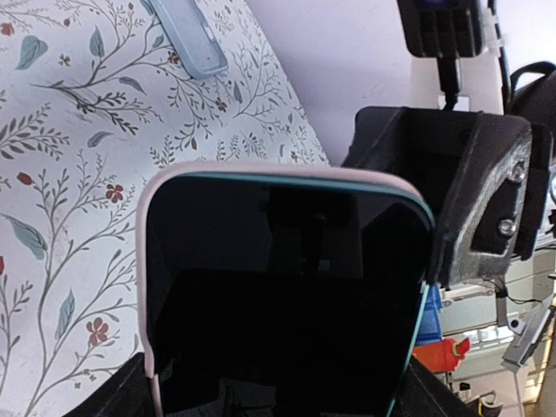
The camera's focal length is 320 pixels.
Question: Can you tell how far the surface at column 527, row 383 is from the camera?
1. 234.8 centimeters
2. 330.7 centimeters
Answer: 1.

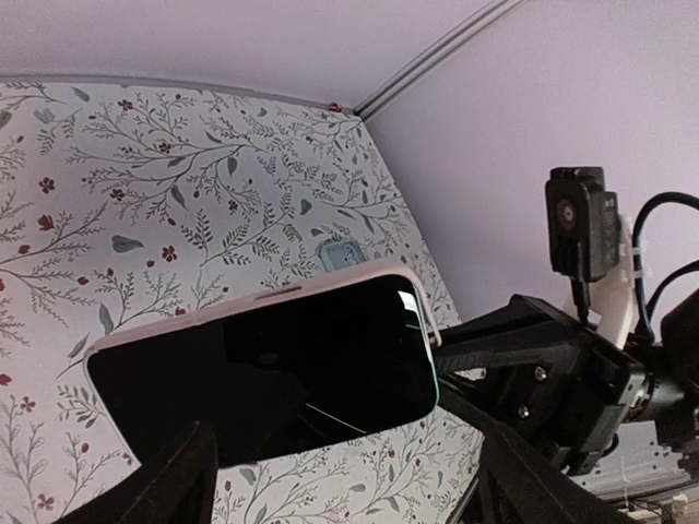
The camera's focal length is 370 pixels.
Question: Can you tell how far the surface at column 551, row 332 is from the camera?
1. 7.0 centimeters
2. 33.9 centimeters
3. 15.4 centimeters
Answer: 3.

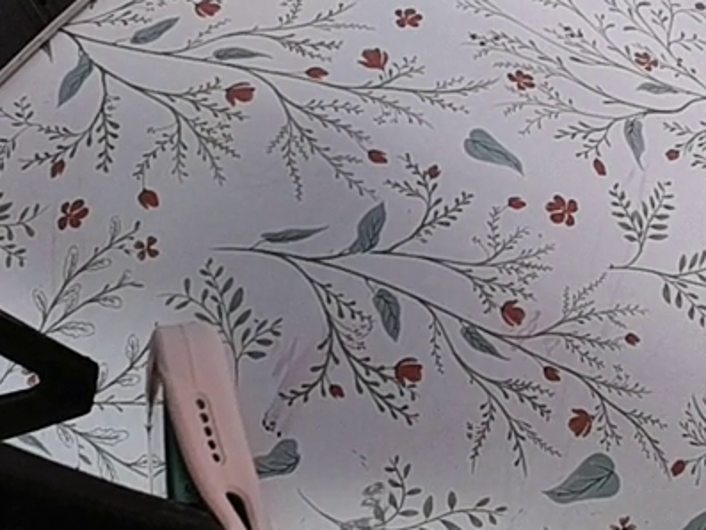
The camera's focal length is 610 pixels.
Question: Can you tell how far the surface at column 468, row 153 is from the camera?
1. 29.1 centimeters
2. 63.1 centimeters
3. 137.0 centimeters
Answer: 1.

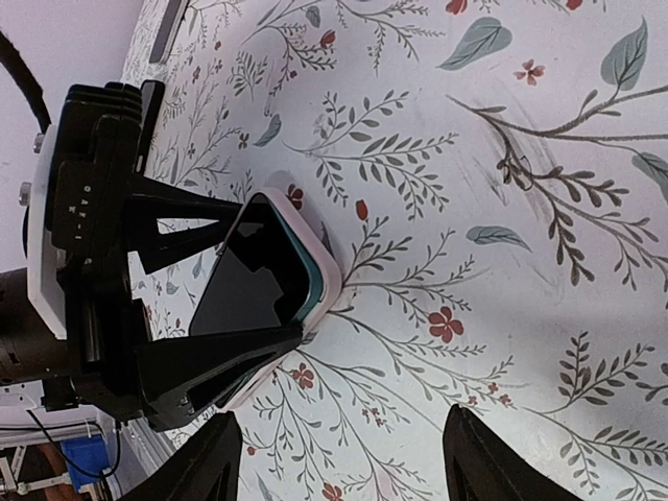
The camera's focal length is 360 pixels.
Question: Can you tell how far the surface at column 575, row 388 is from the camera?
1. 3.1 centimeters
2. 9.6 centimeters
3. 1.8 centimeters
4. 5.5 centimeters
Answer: 2.

